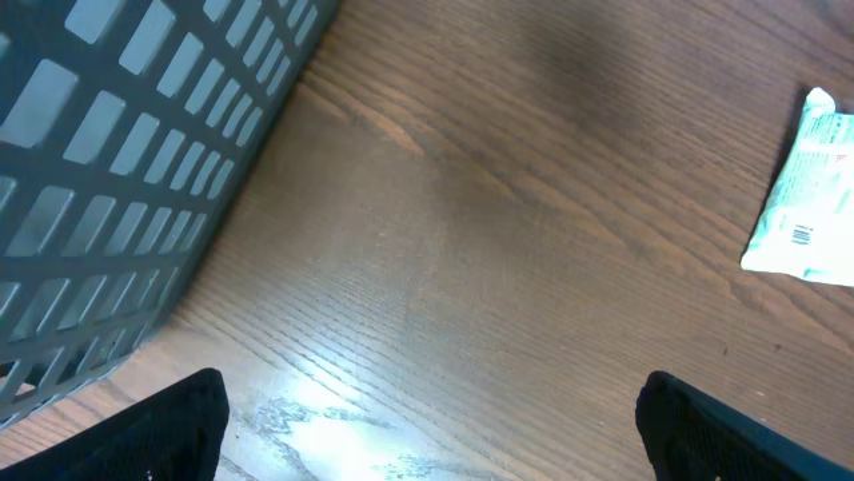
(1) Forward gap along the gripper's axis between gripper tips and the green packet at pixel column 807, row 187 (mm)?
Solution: 221 mm
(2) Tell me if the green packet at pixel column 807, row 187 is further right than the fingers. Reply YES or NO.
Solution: YES
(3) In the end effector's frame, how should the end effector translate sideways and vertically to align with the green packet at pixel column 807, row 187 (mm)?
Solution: right: 269 mm / down: 28 mm
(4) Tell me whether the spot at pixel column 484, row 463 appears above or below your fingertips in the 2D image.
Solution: below
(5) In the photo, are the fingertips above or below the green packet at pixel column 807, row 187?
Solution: below
